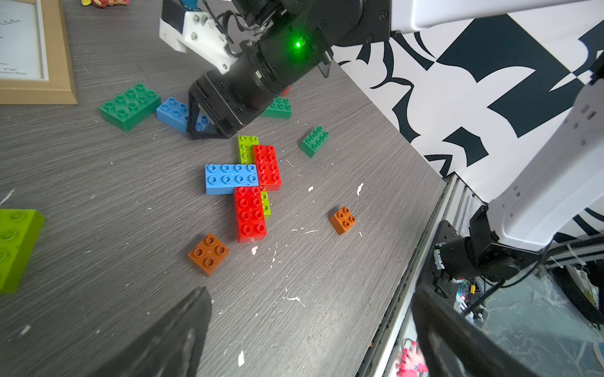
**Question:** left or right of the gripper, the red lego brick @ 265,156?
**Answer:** Left

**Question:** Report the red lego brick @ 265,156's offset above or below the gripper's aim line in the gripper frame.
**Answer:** 2.2cm down

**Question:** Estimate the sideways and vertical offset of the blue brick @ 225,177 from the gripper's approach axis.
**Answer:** 10.4cm left, then 2.9cm down

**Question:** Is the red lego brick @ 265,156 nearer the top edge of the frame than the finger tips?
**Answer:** Yes

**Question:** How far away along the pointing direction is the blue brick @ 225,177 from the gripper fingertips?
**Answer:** Approx. 17.9cm

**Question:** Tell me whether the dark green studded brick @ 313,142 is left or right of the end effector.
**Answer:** Right

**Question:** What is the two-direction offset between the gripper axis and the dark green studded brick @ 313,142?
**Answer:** 1.2cm right, then 3.2cm down

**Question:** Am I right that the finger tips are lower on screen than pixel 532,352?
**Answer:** No

